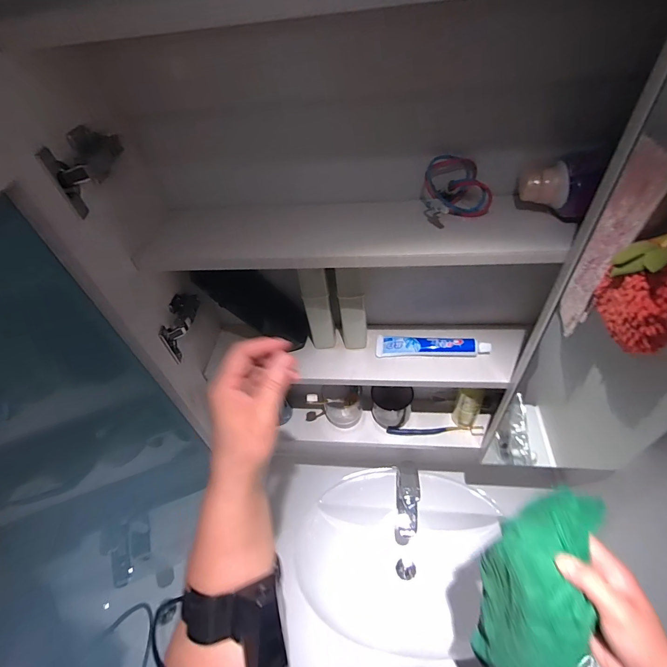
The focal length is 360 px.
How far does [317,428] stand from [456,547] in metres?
0.612

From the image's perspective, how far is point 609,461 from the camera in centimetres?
76.7

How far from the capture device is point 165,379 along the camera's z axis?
0.475 metres

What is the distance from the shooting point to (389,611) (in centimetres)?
97.5

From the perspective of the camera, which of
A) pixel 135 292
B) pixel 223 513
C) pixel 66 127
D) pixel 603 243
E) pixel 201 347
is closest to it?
pixel 223 513

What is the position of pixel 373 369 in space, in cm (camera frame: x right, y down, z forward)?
(6.5, 5.7, 58.7)

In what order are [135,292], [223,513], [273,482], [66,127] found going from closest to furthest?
1. [223,513]
2. [66,127]
3. [135,292]
4. [273,482]

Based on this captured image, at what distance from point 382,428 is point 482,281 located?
356 millimetres

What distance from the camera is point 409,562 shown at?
1041 mm

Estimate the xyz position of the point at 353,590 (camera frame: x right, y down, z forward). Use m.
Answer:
(0.054, 0.688, 0.975)

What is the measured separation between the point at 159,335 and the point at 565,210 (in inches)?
19.68

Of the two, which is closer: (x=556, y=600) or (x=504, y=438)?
(x=556, y=600)

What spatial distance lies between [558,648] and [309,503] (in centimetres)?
77.5

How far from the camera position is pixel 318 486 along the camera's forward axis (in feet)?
3.436

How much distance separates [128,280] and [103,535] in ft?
2.505

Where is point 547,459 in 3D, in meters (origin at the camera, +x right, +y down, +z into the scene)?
(0.613, 0.362, 1.047)

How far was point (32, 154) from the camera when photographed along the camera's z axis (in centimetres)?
30.3

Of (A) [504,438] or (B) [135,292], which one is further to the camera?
(A) [504,438]

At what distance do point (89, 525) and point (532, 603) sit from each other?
918 millimetres

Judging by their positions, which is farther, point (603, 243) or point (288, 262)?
point (603, 243)

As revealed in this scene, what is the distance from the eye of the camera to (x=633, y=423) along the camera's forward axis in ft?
2.311

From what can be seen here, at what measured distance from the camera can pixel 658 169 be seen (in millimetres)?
568

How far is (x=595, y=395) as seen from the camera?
0.835 meters
